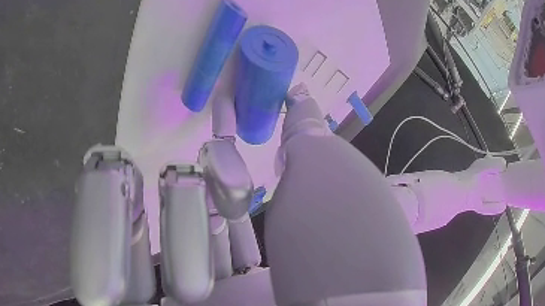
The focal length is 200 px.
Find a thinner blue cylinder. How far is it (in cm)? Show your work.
Pixel: (211, 54)
Endpoints: (188, 107), (235, 4)
Size in the image = √((235 - 188)² + (107 - 4)²) = 113 px
Actual size ≈ 4.9 cm
Distance from the camera = focal length · actual size / size in the image = 200 · 4.9 / 113 = 8.7 cm
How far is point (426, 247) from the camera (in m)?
0.800
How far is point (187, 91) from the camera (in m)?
0.099
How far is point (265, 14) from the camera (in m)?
0.104
